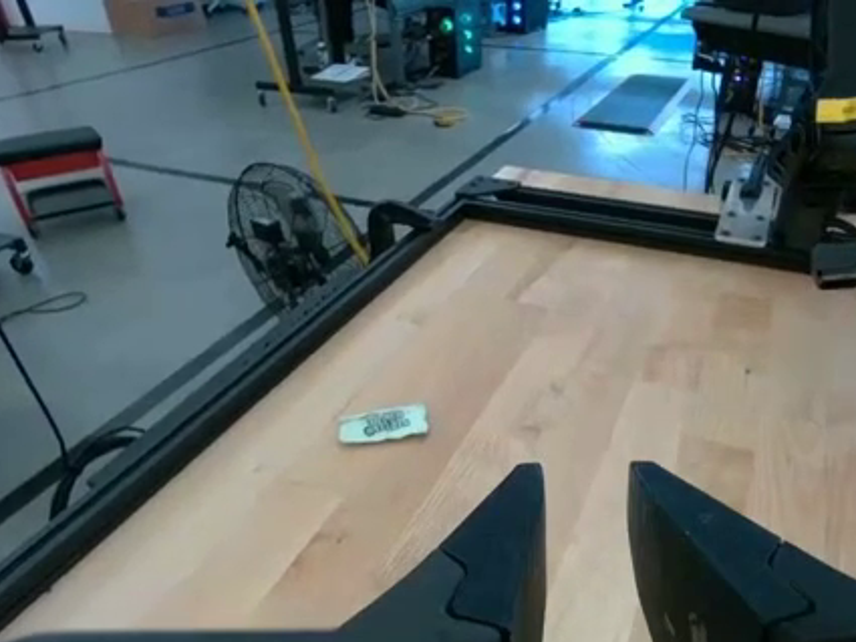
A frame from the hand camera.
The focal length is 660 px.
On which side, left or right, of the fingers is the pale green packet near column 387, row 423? left
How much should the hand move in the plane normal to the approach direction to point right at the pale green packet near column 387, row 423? left 104 mm / down 136 mm
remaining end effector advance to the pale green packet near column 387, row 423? approx. 320 mm
